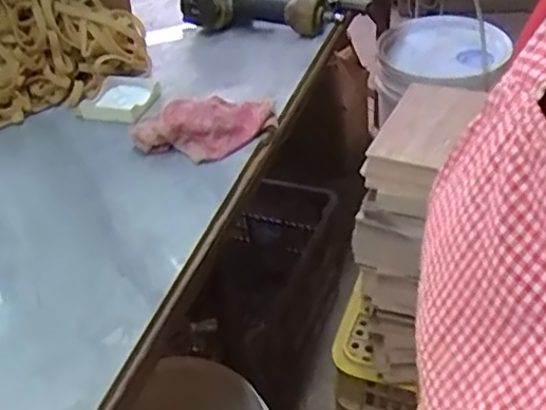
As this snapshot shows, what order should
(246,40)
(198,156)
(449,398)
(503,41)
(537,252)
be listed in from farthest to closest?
(503,41), (246,40), (198,156), (449,398), (537,252)

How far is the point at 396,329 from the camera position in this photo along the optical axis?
834 mm

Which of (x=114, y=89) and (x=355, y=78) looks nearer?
(x=114, y=89)

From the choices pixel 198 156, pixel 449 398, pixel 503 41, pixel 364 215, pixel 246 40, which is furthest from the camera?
pixel 503 41

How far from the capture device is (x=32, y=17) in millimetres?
748

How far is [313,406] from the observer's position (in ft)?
3.69

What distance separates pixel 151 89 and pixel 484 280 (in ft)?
1.95

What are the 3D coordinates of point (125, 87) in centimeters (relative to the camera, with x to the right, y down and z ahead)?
(-18.1, -14.4, 75.7)

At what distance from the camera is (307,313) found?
1.23 m

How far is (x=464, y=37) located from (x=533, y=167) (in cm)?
134.3

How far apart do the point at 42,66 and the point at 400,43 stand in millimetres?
935

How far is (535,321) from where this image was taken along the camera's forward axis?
0.660 feet

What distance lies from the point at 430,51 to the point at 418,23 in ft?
0.40

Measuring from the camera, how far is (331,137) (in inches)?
57.85

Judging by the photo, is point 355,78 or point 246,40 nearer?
point 246,40

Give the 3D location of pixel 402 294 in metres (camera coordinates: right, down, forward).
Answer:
(0.157, 0.108, 0.763)

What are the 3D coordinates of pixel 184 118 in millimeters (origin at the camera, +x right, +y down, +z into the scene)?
(-90, -87, 630)

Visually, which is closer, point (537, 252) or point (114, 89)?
point (537, 252)

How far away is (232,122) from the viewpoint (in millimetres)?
647

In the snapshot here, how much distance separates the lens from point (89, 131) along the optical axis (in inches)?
27.76

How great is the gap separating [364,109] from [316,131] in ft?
1.12

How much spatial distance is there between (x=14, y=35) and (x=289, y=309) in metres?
0.69

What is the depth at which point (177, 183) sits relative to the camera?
0.60m
